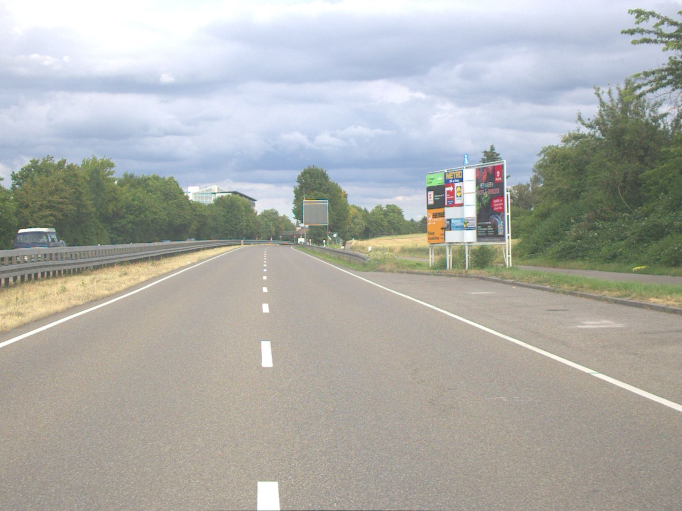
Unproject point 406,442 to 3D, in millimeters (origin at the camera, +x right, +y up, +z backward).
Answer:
(477, -1354, -10648)

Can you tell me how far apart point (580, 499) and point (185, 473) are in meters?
2.53

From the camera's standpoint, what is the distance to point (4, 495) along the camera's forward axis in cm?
839

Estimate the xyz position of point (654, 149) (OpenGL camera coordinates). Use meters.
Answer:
(13.22, 4.44, -61.91)

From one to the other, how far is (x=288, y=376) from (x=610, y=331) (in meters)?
8.26

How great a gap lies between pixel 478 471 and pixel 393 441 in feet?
5.30

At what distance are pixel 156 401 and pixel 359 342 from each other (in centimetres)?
759

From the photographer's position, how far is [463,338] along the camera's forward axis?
21.0 metres

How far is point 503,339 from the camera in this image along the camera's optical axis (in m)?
21.0

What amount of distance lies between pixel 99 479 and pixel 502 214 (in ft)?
145

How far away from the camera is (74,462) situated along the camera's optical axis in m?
9.60

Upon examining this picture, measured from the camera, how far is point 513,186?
51643 mm

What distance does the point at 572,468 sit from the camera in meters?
9.53

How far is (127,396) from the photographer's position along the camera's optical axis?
1358 centimetres

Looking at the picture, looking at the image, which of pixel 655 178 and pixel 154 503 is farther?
pixel 655 178

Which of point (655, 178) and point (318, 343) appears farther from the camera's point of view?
point (655, 178)

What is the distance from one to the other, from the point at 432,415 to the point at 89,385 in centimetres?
400

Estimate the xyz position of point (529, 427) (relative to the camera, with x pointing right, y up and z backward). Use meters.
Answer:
(1.47, -1.33, -11.45)

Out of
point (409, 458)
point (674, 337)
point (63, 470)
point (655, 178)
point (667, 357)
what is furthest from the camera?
point (655, 178)

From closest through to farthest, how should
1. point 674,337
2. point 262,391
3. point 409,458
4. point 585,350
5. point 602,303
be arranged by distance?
1. point 409,458
2. point 262,391
3. point 585,350
4. point 674,337
5. point 602,303

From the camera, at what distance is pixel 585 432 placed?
11133 millimetres

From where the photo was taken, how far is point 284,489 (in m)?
8.66

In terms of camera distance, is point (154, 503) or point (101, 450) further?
point (101, 450)
